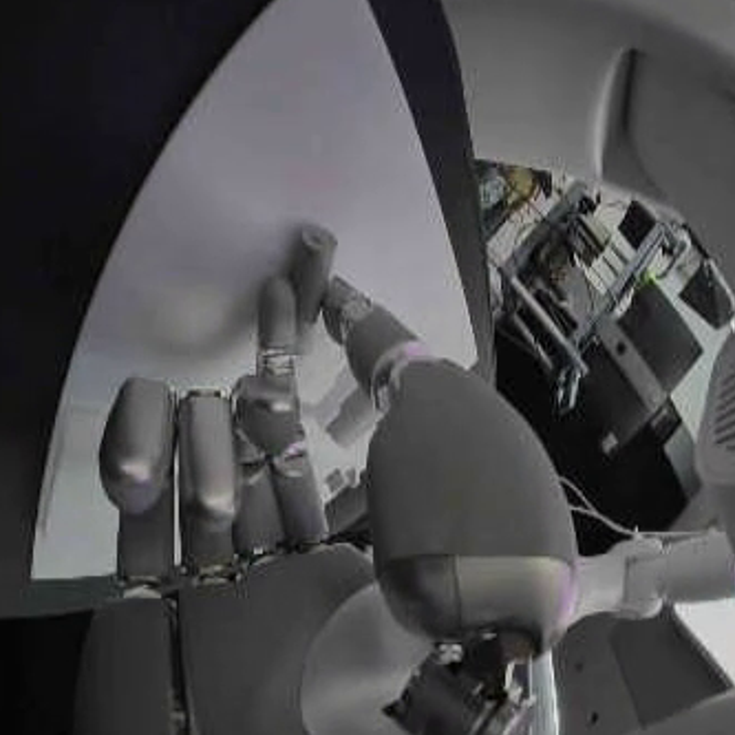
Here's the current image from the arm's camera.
**How far into the scene is the small grey peg seen at (310, 254), counting from the camera?
A) 11.3 centimeters
B) 33.0 centimeters
C) 19.3 centimeters
D) 6.6 centimeters**
A) 11.3 centimeters

**What's the z-distance of the board seen at (228, 204) from the camera?
A) 1.8 centimeters
B) 3.1 centimeters
C) 5.2 centimeters
D) 8.9 centimeters**
D) 8.9 centimeters

**How far back from the lens is the spot at pixel (424, 199)?
A) 14.4 centimeters
B) 51.5 centimeters
C) 27.2 centimeters**
A) 14.4 centimeters

**Report the point-to-point distance between the board seen at (228, 204) and the small grey peg seen at (310, 254).
A) 5.5 centimeters
B) 3.6 centimeters**
B) 3.6 centimeters

